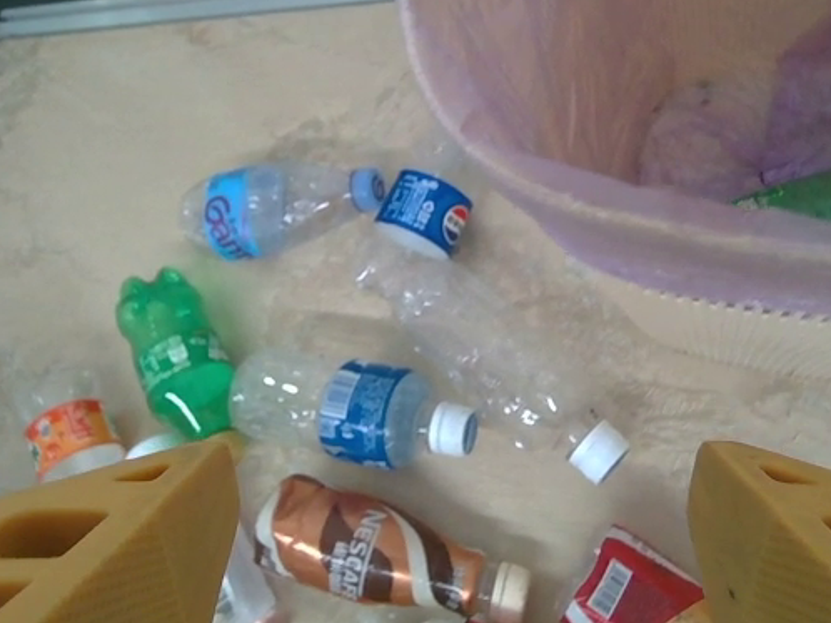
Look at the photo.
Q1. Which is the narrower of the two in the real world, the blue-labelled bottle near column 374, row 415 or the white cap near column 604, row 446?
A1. The white cap

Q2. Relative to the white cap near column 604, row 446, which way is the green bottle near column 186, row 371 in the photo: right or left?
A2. Left

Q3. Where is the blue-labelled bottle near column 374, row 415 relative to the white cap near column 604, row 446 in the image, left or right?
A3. Left

